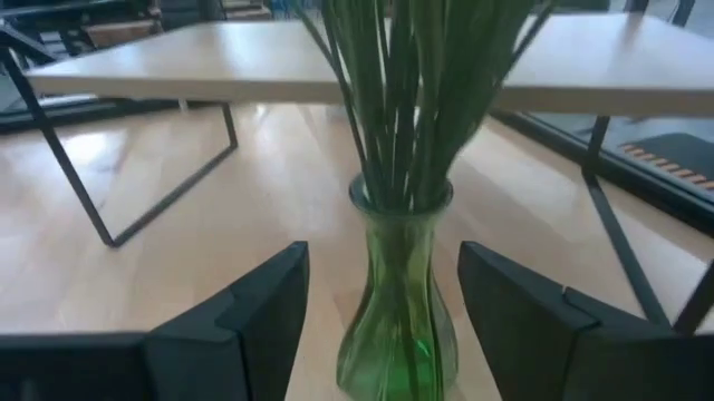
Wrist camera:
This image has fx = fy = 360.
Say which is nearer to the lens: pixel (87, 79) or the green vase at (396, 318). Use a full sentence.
Between pixel (87, 79) and the green vase at (396, 318), the one more in the foreground is the green vase at (396, 318).

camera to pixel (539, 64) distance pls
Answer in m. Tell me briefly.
The camera is separated from pixel (539, 64) by 0.179m.

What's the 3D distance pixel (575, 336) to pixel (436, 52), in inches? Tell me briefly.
As the crow flies, pixel (575, 336) to pixel (436, 52) is 2.8in.

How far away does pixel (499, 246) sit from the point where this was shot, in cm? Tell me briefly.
The camera is separated from pixel (499, 246) by 29.4cm.

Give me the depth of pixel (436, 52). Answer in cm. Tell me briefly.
From the lens, pixel (436, 52) is about 9.4cm away.

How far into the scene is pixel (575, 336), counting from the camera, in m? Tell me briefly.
The range from the camera to pixel (575, 336) is 0.061m.

